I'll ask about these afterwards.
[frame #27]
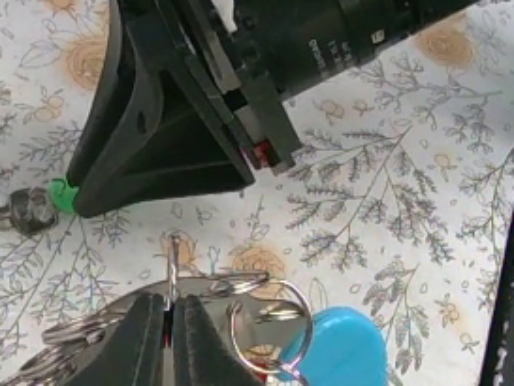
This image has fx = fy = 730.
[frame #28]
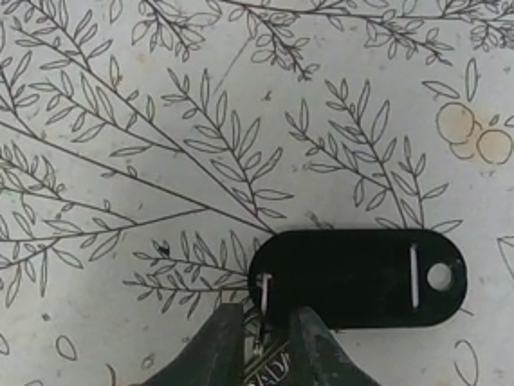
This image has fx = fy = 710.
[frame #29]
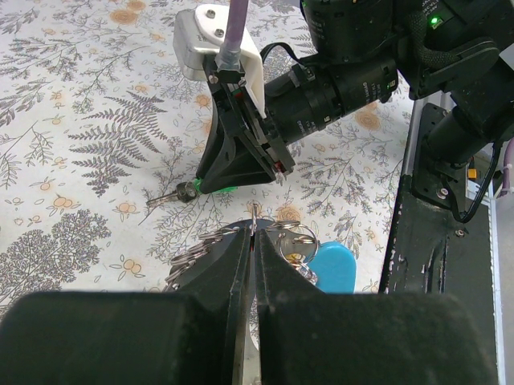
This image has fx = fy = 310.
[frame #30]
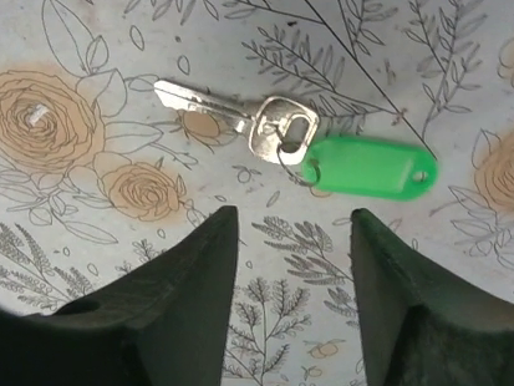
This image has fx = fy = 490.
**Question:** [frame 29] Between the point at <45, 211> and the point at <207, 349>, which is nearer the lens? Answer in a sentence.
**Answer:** The point at <207, 349> is the nearer one.

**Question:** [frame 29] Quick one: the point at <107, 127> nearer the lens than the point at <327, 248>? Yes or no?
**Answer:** No

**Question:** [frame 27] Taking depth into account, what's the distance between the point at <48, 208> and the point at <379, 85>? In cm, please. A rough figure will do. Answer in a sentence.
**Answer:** That's roughly 21 centimetres.

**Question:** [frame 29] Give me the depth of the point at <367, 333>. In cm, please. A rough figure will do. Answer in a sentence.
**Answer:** I'd estimate 3 centimetres.

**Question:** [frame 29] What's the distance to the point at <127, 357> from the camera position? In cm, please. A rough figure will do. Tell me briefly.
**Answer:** 3 centimetres.

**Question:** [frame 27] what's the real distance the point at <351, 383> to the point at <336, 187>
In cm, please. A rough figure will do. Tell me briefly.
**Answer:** Roughly 20 centimetres in a straight line.

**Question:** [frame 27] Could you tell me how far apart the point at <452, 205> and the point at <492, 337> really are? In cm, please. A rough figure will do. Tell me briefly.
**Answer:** Approximately 7 centimetres.

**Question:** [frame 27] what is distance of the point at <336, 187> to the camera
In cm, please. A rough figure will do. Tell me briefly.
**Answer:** 39 centimetres or so.

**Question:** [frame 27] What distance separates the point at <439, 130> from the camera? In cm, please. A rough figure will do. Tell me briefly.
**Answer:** 43 centimetres, roughly.

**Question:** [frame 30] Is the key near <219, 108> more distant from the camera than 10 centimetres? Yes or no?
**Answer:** Yes

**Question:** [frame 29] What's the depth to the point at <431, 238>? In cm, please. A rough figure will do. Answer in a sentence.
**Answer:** It's roughly 36 centimetres from the lens.

